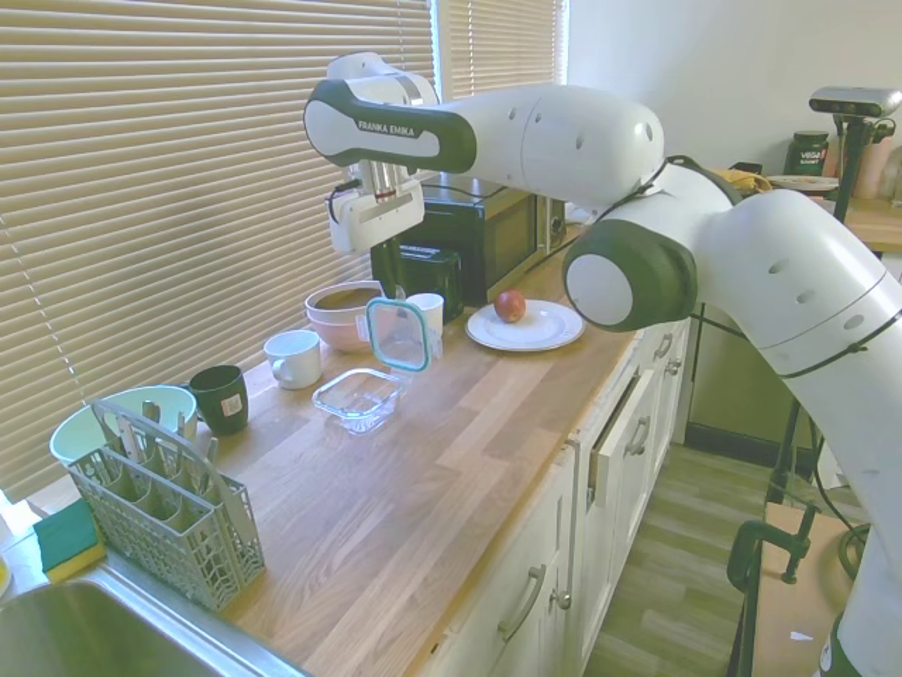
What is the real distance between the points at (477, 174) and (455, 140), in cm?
4.4
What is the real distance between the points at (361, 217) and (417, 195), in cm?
14.0
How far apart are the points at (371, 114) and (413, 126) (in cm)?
6.0
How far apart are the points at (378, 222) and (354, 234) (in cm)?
5.7
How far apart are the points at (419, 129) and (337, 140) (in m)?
0.123
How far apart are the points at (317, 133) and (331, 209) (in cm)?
12.4
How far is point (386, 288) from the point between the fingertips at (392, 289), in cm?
1.1
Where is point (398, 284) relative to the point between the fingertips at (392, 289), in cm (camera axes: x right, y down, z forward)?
1.0, -0.8, -0.8
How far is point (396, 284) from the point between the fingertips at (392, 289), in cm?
1.6
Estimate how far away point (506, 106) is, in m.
0.551
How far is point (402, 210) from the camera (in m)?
0.876
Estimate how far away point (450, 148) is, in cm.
56.9
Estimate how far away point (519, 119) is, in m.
0.543
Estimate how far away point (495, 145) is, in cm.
56.0
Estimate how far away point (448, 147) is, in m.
0.569
